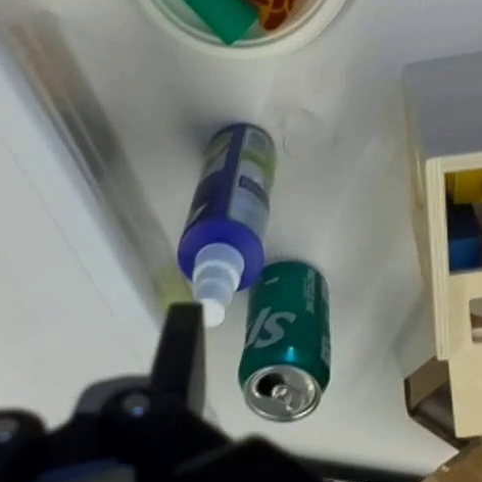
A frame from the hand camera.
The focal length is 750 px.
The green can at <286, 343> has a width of 61 mm.
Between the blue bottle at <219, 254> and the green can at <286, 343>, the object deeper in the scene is the green can.
